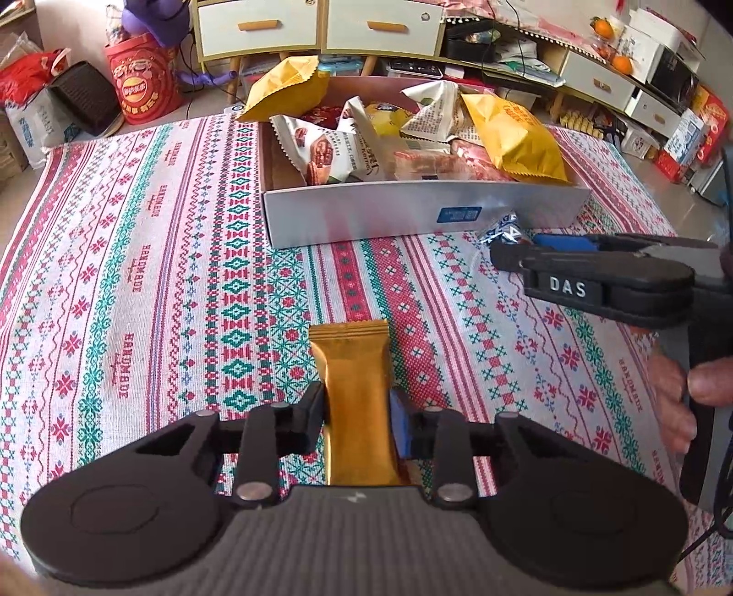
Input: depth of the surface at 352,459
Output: 5.3 inches
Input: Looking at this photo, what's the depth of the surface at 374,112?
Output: 10.3 inches
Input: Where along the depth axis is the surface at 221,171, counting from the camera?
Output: 10.0 inches
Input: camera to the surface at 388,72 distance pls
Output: 38.4 inches
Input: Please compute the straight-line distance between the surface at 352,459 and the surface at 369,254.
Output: 5.1 inches
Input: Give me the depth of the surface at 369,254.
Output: 8.5 inches
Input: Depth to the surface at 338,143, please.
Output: 7.6 inches
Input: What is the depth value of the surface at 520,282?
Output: 8.3 inches
